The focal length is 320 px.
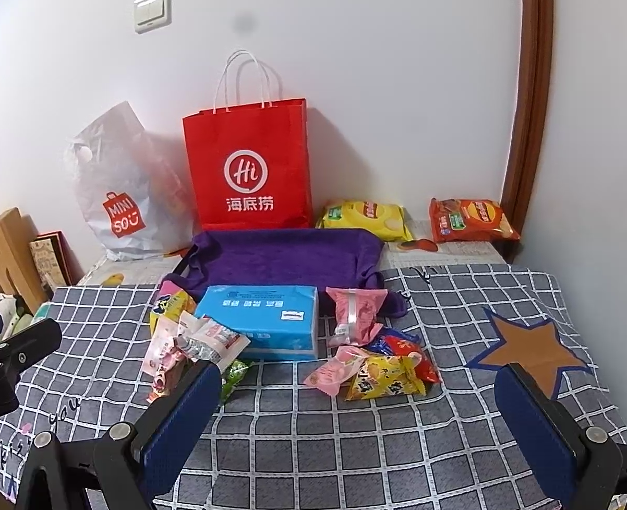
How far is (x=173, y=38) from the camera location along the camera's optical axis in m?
0.518

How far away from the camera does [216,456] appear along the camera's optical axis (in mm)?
268

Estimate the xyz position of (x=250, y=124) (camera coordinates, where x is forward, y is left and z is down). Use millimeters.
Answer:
(528, 115, -228)

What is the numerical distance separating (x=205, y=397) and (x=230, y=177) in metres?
0.543

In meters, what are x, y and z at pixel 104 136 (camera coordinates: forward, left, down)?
(0.467, 0.388, -0.216)

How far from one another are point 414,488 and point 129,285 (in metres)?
0.547

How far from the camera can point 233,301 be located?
0.397 metres

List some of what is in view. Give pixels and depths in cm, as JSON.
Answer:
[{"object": "yellow chip bag", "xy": [365, 219], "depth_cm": 63.3}, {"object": "white plastic bag", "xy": [128, 193], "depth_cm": 55.0}, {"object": "grey checked cloth", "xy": [332, 459], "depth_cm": 26.4}, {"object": "purple cloth", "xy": [285, 256], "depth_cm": 59.4}, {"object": "red paper bag", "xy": [251, 167], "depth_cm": 57.1}, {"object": "blue tissue pack", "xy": [261, 321], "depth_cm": 36.7}]

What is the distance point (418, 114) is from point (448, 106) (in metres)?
0.069

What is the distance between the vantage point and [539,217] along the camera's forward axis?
0.577 meters

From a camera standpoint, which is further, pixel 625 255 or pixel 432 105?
pixel 432 105

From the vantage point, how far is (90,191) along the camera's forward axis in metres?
0.546

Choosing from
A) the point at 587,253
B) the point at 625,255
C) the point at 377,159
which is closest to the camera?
the point at 625,255

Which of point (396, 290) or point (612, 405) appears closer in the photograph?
point (612, 405)

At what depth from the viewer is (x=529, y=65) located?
47.4cm

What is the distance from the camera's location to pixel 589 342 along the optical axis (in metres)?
0.392

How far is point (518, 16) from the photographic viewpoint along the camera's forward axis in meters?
0.444

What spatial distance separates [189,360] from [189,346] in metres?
0.023
